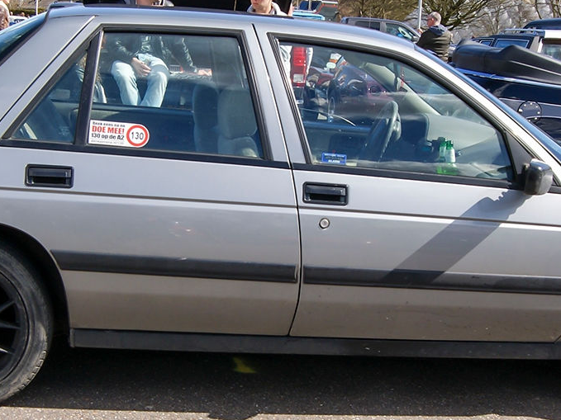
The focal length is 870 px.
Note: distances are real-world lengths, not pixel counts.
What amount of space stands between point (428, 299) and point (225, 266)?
0.82 metres

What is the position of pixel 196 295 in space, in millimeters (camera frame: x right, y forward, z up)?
(-326, 3365, -331)

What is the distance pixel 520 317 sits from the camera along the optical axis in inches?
140

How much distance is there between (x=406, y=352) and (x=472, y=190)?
72 cm

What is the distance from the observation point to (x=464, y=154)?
354 centimetres

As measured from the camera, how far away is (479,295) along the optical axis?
3492mm

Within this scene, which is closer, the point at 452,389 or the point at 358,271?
the point at 358,271

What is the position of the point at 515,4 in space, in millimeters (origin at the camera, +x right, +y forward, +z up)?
(11410, 41981, 9977)

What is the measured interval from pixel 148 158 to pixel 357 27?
3.68 ft

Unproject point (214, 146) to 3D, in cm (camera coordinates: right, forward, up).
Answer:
(-26, 339, 25)

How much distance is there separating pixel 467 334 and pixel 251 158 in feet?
3.80

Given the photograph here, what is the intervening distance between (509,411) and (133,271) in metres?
1.76

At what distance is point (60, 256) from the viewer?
10.8 feet

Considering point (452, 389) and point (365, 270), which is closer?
point (365, 270)

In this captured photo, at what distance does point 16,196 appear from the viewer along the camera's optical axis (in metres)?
3.25

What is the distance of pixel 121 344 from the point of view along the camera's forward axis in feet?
11.4

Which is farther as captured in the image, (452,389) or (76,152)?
(452,389)

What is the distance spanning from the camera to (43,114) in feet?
11.0

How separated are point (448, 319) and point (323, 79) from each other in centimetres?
110

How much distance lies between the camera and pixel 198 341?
347 centimetres

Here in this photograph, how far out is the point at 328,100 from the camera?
353 cm
